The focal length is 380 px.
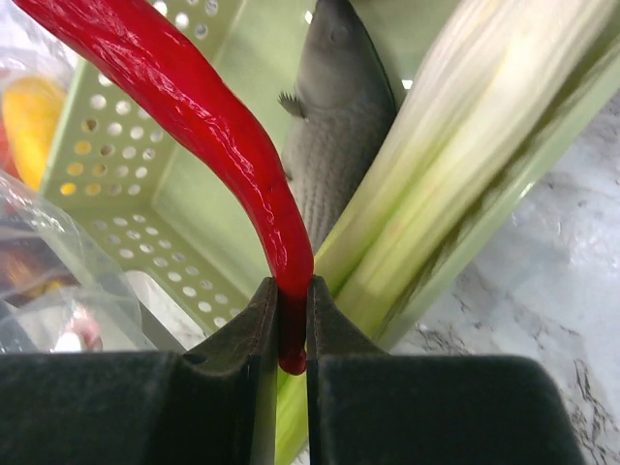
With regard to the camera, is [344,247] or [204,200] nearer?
[344,247]

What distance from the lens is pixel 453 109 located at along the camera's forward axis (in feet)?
0.47

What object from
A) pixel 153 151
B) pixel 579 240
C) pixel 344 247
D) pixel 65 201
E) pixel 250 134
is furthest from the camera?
pixel 153 151

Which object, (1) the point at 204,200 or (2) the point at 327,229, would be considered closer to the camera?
(2) the point at 327,229

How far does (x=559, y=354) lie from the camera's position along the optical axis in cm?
19.3

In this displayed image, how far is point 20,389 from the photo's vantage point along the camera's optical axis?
0.03 meters

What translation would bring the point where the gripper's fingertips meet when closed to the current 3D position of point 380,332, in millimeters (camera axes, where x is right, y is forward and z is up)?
(33, 2, -19)

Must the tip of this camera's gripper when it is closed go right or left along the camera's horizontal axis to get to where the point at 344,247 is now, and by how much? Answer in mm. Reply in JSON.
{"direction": "right", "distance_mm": 20}

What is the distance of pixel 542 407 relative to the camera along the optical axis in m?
0.03

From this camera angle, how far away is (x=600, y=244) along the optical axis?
180mm

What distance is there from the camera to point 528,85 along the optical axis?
0.14 metres

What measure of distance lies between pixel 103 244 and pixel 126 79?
0.540 feet

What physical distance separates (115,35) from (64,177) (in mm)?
159

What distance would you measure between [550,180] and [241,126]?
0.15 metres

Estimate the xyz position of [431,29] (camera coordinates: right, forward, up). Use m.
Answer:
(0.062, 0.195, 0.106)

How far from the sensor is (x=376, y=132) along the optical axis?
185 mm

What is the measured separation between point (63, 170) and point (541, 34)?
247mm

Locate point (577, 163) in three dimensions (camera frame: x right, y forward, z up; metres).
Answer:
(0.127, 0.179, 0.034)

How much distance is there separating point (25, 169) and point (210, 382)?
31.1cm

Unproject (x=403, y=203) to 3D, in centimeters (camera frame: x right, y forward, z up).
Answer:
(3.6, 15.1, 1.2)

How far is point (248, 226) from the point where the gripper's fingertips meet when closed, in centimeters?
12.1

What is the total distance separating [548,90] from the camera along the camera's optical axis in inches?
5.30

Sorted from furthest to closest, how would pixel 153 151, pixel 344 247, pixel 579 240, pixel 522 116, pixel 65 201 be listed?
pixel 153 151, pixel 65 201, pixel 579 240, pixel 344 247, pixel 522 116

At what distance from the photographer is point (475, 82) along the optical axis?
14.0cm

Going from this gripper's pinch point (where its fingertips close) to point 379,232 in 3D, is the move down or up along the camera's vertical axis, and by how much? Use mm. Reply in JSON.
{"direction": "up", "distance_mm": 21}
